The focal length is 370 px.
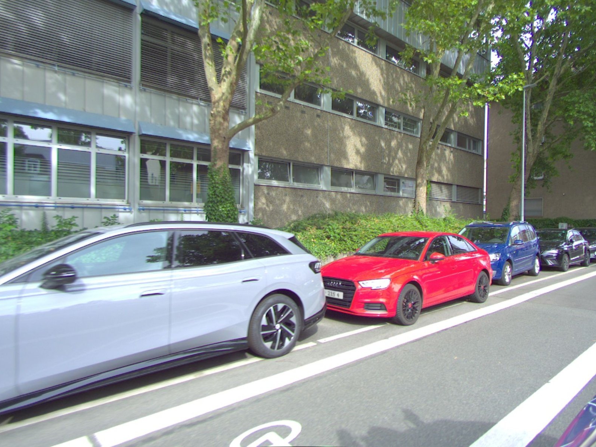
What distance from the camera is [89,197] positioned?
11.2m

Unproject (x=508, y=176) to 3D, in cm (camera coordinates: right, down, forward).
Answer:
(1871, -401, 3260)

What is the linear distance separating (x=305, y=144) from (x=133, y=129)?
7917 mm

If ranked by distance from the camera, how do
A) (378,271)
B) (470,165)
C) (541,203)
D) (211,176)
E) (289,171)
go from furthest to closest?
(541,203) → (470,165) → (289,171) → (211,176) → (378,271)

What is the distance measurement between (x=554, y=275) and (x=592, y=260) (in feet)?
15.2

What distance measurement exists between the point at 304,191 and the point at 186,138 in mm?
6377

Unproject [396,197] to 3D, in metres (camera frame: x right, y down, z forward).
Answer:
(5.86, -1.45, 21.83)

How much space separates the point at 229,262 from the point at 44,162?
15258mm

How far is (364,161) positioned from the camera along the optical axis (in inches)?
783

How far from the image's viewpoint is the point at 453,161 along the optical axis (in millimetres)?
26024

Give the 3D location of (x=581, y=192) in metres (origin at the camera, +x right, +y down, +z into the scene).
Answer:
(22.10, -2.36, 28.54)

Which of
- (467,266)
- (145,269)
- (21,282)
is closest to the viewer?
(21,282)

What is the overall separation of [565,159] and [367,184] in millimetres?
19345

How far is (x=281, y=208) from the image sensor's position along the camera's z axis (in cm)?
1635

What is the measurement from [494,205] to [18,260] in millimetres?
36595

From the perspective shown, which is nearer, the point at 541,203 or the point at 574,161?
the point at 574,161

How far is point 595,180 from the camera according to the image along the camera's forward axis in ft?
91.3

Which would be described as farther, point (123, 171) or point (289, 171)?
point (289, 171)

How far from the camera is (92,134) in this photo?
1126 cm

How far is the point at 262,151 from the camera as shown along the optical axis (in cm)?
1567

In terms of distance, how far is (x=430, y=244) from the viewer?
6424mm

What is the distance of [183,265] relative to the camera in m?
3.72

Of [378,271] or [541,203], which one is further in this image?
[541,203]
